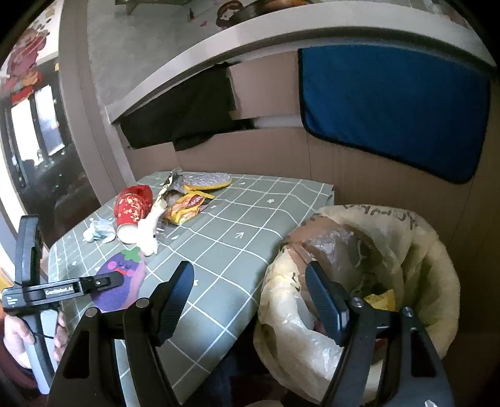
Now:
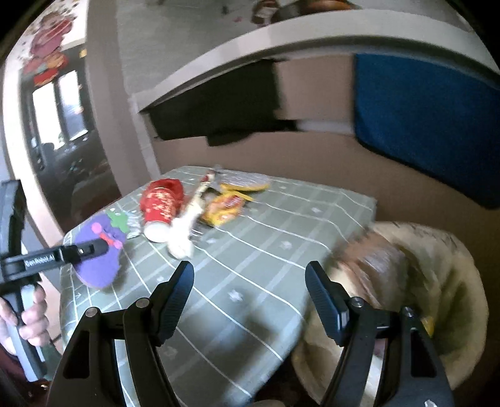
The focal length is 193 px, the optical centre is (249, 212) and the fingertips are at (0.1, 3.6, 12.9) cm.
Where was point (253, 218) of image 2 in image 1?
[212, 214]
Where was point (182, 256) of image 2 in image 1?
[150, 253]
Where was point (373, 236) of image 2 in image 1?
[319, 219]
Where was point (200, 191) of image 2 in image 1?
[161, 193]
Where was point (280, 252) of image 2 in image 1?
[235, 242]
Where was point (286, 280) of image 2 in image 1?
[239, 266]
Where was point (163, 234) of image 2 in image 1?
[133, 235]
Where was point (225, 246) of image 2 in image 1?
[186, 240]
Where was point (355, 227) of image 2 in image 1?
[309, 213]
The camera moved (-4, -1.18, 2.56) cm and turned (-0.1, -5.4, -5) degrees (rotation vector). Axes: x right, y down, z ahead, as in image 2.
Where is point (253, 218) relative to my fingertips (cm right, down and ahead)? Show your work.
In image 1: (212, 214)
Lens distortion: small
Without the rotation = (212, 214) rotated by (0.1, 5.4, 5) degrees = (231, 211)
Disparity in x = 231 - 253 = -22 px
Pixels from centre = 231 - 249 = -18 px
Depth = (focal length * move right - pixels from centre * move ahead) / disparity = (193 * (-4) - (-18) * 2.56) / (-22) = (-772 - (-46.08)) / (-22) = -725.92 / (-22) = 33.0 cm
Right of the camera = (x - centre x) * depth / focal length = (253 - 249) * 33.0 / 193 = 0.7 cm
Down from the camera = (y - centre y) * depth / focal length = (218 - 212) * 33.0 / 193 = 1.0 cm
Offset = (right, down, depth) - fingertips = (0.7, 1.0, 33.0) - (0.1, 3.6, 12.9) = (0.6, -2.6, 20.1) cm
Between the fingers? no
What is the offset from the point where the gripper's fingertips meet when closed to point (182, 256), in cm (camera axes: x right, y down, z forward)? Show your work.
In image 1: (150, 253)
Lens distortion: too large to triangulate
Depth ≈ 25.9 cm
Right of the camera ≈ -9.6 cm
Down from the camera ≈ 6.3 cm
Offset = (right, down, depth) - fingertips = (-9.6, 6.3, 25.9) - (0.1, 3.6, 12.9) = (-9.7, 2.7, 13.0) cm
Between the fingers? no
